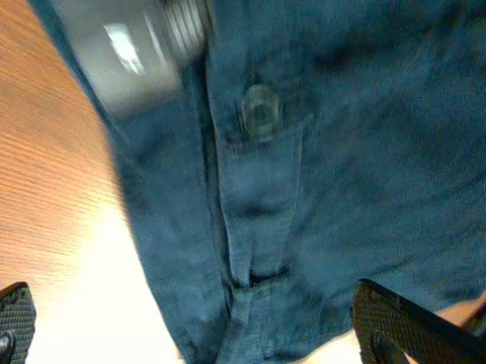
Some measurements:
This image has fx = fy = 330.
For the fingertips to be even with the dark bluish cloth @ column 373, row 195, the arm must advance 0.113 metres.
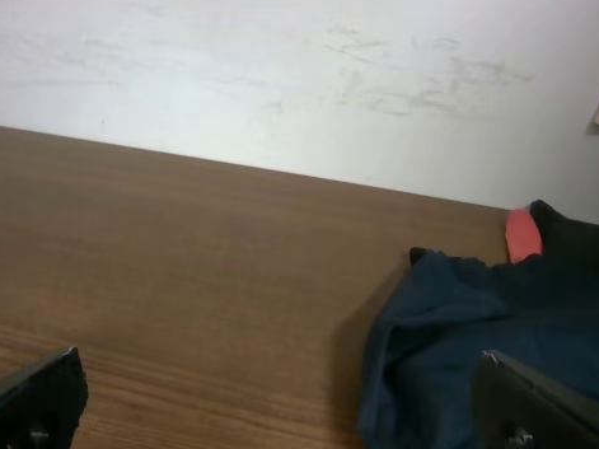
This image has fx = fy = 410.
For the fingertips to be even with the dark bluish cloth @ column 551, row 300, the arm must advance 0.254 metres.
